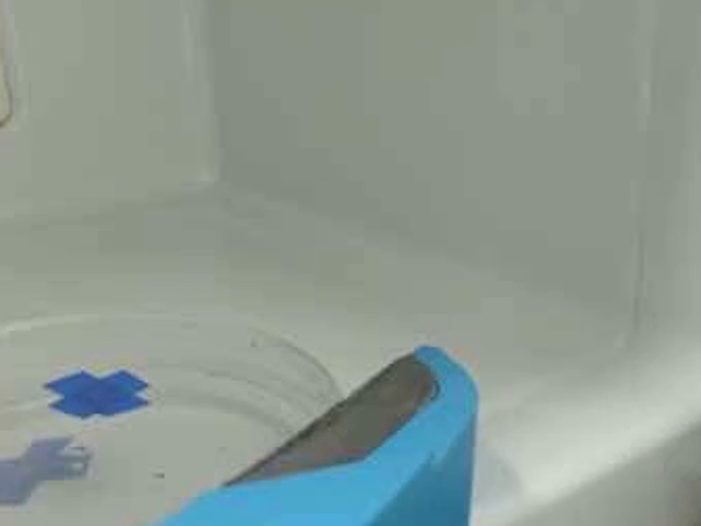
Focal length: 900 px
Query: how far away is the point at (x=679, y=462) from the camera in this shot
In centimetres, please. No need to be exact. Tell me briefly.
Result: About 22 centimeters from the camera.
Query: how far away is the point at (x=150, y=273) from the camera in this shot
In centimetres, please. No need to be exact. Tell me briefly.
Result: About 35 centimeters from the camera.
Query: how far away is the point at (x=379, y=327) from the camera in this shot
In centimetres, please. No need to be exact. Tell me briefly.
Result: About 29 centimeters from the camera.
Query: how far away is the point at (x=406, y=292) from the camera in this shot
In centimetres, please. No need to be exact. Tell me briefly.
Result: About 31 centimeters from the camera.
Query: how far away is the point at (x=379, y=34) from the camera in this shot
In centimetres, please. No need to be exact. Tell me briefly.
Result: About 33 centimeters from the camera.
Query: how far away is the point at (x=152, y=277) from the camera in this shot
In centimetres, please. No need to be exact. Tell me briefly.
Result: About 35 centimeters from the camera.
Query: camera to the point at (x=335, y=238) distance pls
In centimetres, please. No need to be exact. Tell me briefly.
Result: 37 centimeters from the camera.
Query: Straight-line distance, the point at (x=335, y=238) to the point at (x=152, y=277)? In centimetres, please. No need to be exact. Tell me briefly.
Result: It comes to 7 centimeters.
